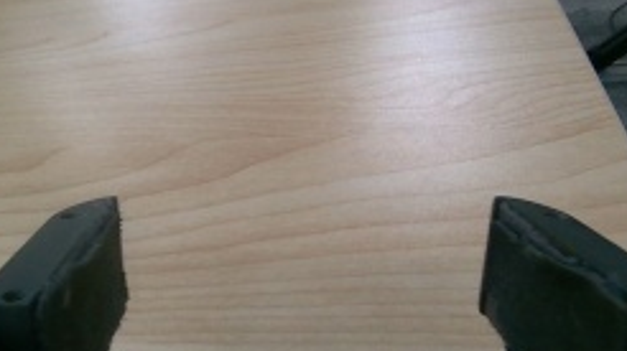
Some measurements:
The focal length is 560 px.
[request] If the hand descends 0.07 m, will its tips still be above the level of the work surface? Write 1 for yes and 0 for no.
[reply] 0
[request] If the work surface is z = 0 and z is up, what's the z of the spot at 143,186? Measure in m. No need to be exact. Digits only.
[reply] 0.00
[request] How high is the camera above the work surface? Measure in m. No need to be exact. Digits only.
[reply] 0.12
